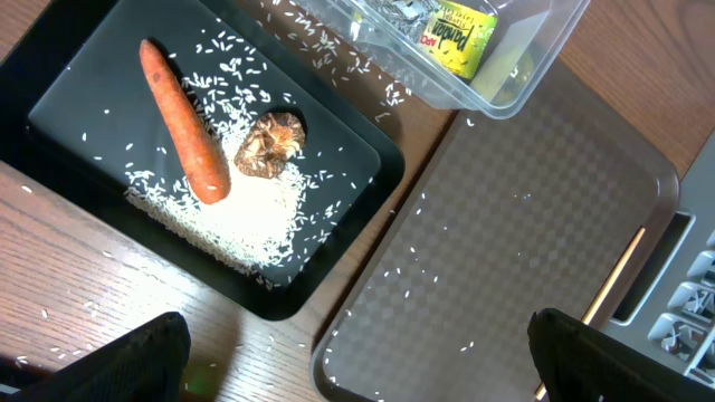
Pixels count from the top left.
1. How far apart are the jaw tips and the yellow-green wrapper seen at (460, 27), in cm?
About 31.0 cm.
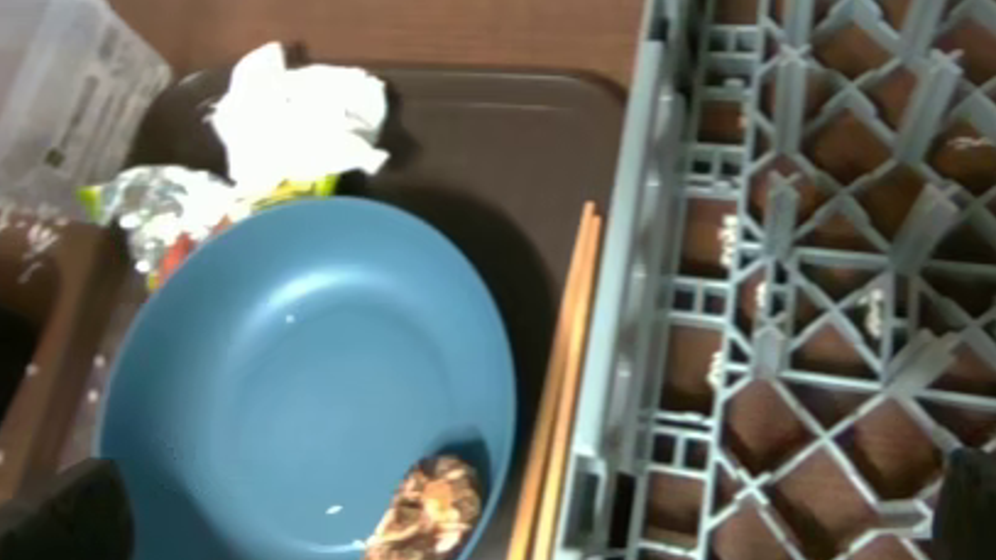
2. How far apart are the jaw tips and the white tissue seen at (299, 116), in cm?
About 37.4 cm.
